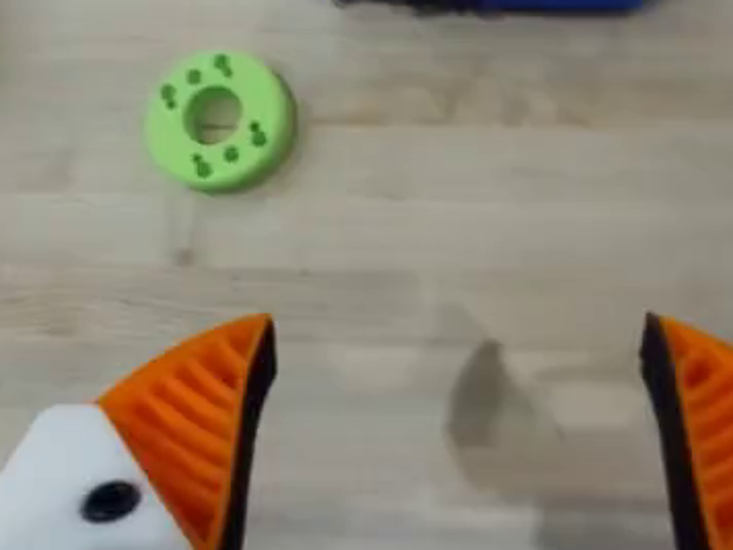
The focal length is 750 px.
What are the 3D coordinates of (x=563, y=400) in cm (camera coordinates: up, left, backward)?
(-7.2, -11.2, -41.7)

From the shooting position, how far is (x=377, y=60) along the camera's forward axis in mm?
479

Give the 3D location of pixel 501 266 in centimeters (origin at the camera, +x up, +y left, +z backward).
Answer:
(0.5, -8.0, -43.8)

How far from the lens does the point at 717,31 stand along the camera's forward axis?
16.98 inches

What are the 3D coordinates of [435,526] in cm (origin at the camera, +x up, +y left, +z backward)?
(-14.3, -3.9, -42.3)

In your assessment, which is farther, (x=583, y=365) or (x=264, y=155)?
(x=264, y=155)

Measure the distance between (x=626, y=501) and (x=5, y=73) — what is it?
1.594ft

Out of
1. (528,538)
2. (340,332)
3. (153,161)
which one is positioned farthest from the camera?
(153,161)

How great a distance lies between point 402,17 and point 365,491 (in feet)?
0.96

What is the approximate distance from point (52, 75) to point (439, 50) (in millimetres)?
261

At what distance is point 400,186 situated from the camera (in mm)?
462

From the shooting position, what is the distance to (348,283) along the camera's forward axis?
45.9cm

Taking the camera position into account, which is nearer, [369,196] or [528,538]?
[528,538]

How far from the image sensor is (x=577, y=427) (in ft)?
1.35

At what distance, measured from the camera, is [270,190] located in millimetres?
481

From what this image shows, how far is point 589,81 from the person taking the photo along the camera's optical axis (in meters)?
0.44

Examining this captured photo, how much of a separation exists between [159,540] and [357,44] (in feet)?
1.31

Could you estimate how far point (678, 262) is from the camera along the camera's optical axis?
41.4cm

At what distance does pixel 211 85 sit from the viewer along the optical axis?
48.0 centimetres

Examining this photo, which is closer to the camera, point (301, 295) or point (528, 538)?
point (528, 538)

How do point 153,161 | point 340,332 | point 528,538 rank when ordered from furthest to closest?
point 153,161 > point 340,332 > point 528,538

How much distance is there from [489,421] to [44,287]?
0.971 feet

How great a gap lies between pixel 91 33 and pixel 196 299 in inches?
7.84
